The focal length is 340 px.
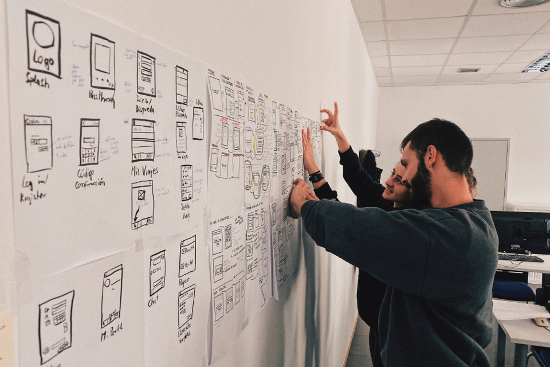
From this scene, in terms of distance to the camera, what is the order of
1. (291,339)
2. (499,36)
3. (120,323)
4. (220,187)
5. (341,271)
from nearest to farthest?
(120,323) < (220,187) < (291,339) < (341,271) < (499,36)

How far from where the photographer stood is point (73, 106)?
1.34 ft

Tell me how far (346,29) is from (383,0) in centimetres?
57

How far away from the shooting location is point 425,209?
3.66 ft

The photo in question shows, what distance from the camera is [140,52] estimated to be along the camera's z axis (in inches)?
20.2

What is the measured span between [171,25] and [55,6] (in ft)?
0.76

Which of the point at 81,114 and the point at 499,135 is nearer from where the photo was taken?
the point at 81,114

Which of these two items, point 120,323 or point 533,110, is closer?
point 120,323

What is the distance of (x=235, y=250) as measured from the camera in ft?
2.82

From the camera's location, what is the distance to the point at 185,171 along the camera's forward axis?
64 centimetres

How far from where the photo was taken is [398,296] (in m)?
1.16

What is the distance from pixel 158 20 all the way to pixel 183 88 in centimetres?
11

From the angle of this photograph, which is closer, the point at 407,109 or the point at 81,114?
the point at 81,114

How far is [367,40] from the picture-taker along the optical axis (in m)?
3.72

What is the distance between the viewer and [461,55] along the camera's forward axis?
4.25 m

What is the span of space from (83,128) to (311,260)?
4.56 feet

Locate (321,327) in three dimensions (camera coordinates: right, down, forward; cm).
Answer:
(26, 79, 188)

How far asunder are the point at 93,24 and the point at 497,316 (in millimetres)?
2381

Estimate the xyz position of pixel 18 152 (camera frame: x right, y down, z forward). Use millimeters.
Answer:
(-266, -32, 351)

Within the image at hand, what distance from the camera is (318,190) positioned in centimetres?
155

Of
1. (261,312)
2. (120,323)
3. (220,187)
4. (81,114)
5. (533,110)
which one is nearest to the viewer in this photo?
(81,114)

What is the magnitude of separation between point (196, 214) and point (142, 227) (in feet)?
0.49

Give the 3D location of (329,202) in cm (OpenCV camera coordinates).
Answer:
(18, 6, 110)
